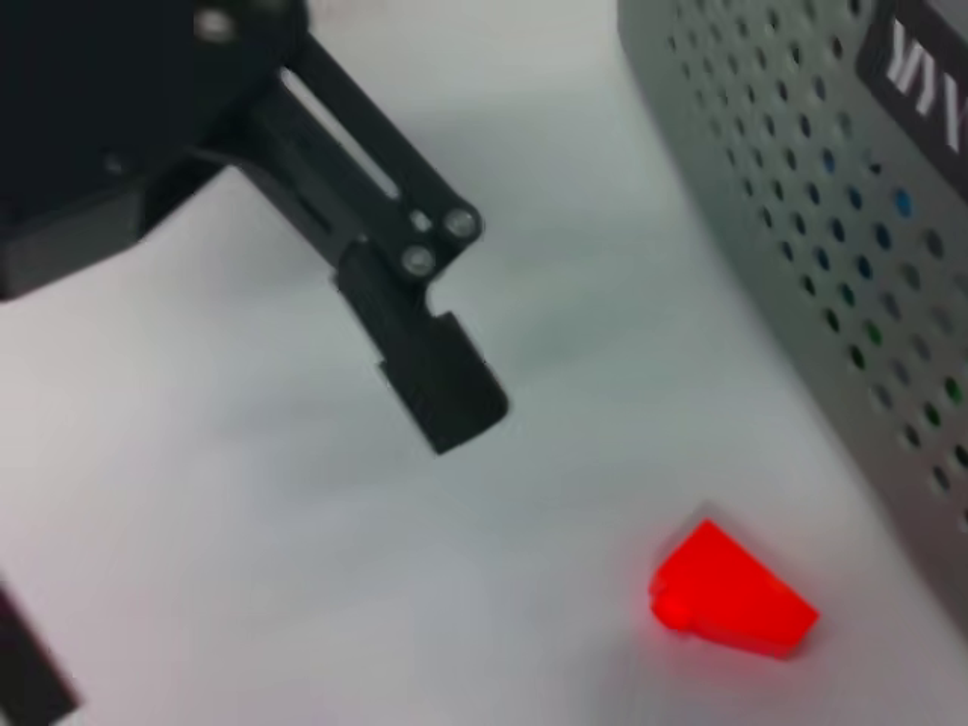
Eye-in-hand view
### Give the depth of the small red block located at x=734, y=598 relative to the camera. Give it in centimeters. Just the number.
19.8

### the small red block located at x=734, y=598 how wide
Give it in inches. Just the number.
0.8

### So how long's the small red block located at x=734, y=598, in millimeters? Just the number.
33

